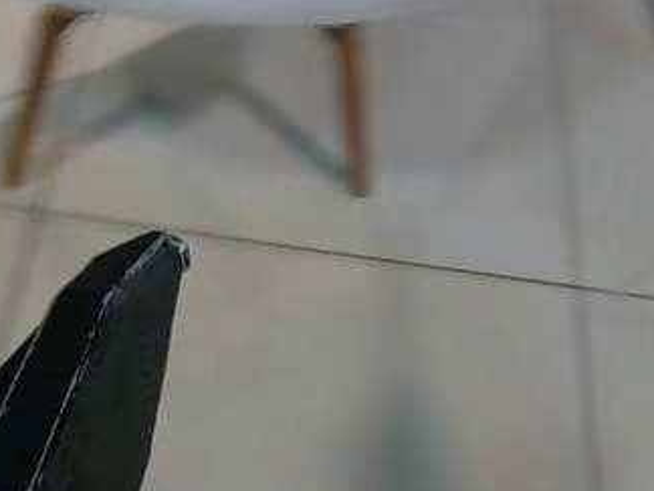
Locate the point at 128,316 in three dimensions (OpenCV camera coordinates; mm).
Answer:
(-22, 7, 94)

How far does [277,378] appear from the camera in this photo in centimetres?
80.1

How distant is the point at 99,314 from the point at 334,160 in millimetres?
811

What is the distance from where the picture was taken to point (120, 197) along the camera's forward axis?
2.737ft

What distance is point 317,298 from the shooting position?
0.833 meters

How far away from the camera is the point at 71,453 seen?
7.8 centimetres

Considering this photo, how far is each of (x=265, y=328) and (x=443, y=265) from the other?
0.198 metres

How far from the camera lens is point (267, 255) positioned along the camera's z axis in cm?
83.9

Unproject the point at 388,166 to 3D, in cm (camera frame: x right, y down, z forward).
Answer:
(7.0, -8.8, 90.1)

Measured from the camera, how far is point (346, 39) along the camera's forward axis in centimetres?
71.2

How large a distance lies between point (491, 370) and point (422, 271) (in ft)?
0.397

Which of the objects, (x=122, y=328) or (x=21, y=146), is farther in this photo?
(x=21, y=146)

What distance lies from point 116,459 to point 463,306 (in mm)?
787

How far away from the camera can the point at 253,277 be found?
828 millimetres

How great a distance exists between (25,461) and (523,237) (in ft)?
2.835

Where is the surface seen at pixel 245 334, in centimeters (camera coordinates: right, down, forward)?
(-7.6, 8.2, 80.9)

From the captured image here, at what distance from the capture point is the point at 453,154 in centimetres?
92.2

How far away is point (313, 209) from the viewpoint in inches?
34.09

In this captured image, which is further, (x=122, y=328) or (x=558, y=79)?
(x=558, y=79)

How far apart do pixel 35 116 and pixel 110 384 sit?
0.726 m

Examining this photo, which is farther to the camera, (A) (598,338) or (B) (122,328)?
(A) (598,338)
